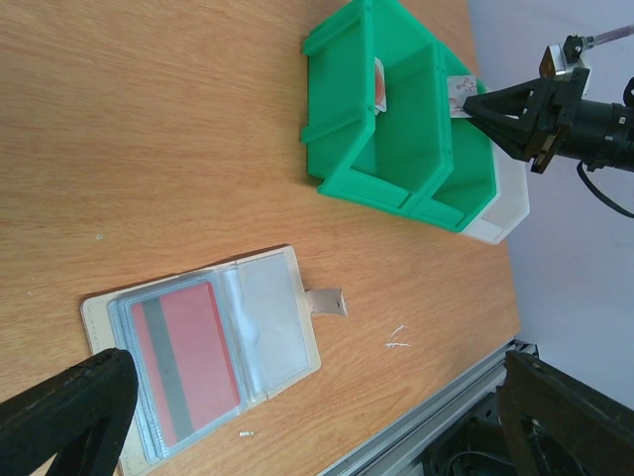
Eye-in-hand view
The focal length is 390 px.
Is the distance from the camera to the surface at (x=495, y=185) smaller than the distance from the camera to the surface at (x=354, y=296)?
no
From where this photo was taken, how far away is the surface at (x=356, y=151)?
0.298 m
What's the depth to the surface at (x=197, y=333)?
0.244 m
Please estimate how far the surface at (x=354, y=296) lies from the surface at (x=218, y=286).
0.149 m
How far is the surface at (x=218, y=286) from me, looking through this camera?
0.263 m
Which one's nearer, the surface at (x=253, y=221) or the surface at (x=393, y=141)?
the surface at (x=253, y=221)
